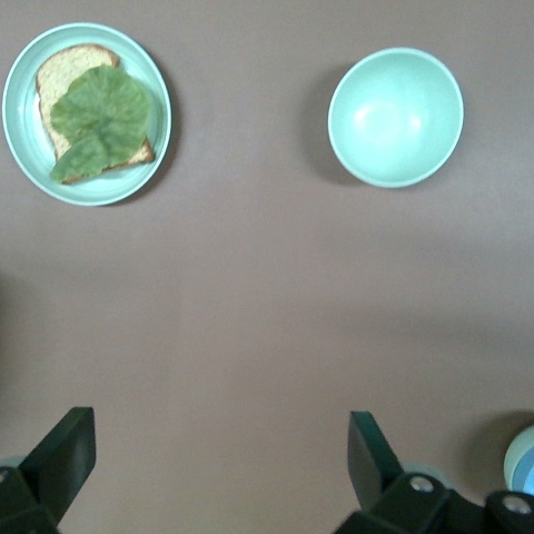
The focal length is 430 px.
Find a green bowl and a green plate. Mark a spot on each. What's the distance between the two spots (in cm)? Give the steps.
Green bowl: at (395, 117), depth: about 48.0 cm
Green plate: at (29, 144), depth: about 50.7 cm
Gap in the image plane: about 42.4 cm
Depth gap = 50.7 - 48.0 = 2.7 cm
Straight-line distance = sqrt(gap in the image plane^2 + depth gap^2) = sqrt(42.4^2 + 2.7^2) = 42.5 cm
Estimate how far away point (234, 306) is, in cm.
54.1
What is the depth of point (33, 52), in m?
0.484
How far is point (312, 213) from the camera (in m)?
0.513
